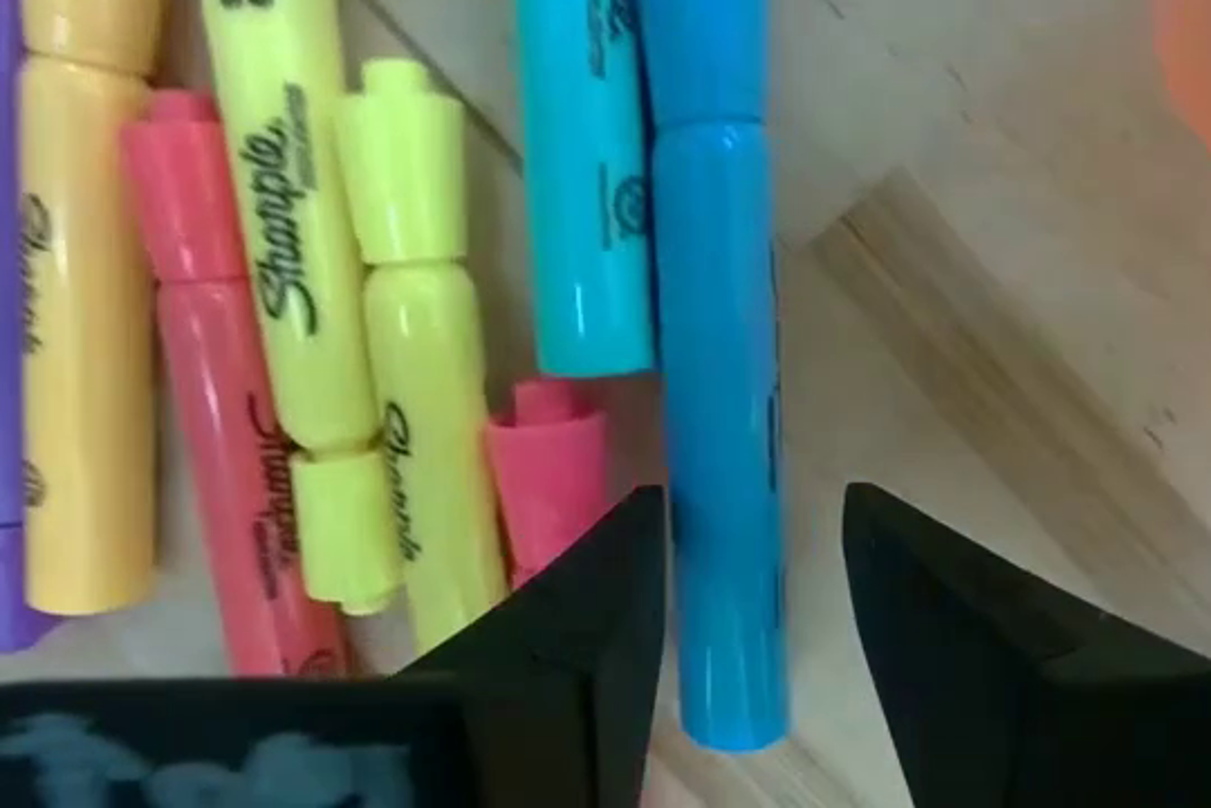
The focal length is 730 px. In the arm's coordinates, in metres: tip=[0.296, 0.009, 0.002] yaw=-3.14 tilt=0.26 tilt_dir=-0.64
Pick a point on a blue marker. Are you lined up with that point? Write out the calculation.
Blue marker: at (716, 427)
Going straight down, the gripper lands at: (772, 529)
Offset right in the picture ≈ -0.008 m
Offset up in the picture ≈ 0.016 m
Picture right, in the arm's axes = (cos(yaw), sin(yaw)) = (cos(-3.14), sin(-3.14)) = (-1.000, -0.002)
Picture up, in the arm's axes = (-sin(yaw), cos(yaw)) = (0.002, -1.000)
Move = offset right × picture right + offset up × picture up = -0.008 × (-1.000, -0.002) + 0.016 × (0.002, -1.000) = (0.008, -0.016) m
New position = tip + move = (0.296, 0.009) + (0.008, -0.016) = (0.304, -0.007) m
Distance to move = √(0.008² + (-0.016)²) = 0.018 m
Lined up (within 0.02 m)? 0.018 < 0.02, so yes
